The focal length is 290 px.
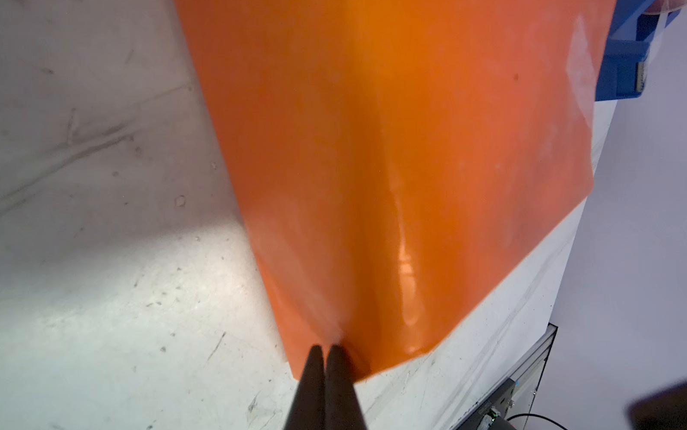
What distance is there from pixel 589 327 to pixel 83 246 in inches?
30.58

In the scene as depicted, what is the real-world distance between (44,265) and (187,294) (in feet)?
0.15

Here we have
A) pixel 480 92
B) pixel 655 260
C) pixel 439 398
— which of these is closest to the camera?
pixel 480 92

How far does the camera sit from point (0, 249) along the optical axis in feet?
0.26

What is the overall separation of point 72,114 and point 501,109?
0.12 metres

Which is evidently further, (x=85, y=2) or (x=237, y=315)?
(x=237, y=315)

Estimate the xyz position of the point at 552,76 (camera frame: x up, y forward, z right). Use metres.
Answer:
(0.035, 0.080, 0.056)

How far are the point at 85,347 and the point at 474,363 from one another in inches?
15.46

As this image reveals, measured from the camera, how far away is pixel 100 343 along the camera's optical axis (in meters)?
0.10

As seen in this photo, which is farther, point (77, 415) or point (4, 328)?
point (77, 415)

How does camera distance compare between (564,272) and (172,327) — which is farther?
(564,272)

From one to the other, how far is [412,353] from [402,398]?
23.9cm

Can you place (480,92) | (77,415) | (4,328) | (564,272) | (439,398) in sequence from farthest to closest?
(564,272) → (439,398) → (77,415) → (4,328) → (480,92)

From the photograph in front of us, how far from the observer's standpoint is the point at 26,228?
0.266 feet

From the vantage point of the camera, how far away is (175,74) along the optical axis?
9.3cm

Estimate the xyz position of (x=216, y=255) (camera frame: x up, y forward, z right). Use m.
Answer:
(-0.016, 0.122, -0.054)

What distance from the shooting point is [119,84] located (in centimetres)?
8.5

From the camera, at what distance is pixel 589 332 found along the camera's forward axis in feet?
1.96

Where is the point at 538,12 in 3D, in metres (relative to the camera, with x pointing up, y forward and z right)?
(0.045, 0.068, 0.046)

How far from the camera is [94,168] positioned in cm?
8.7

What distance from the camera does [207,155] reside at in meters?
0.11

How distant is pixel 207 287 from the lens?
123 mm

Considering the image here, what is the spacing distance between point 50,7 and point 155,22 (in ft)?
0.08
